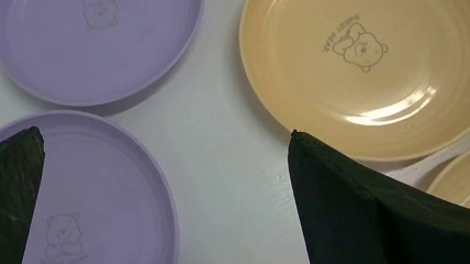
In the image, the sideways direction toward the top plate at (x=375, y=43) for the gripper is right.
If the robot picked up the lilac plate at (x=97, y=4), it would carry it to the top plate at (x=375, y=43) by moving it to the right in the frame.
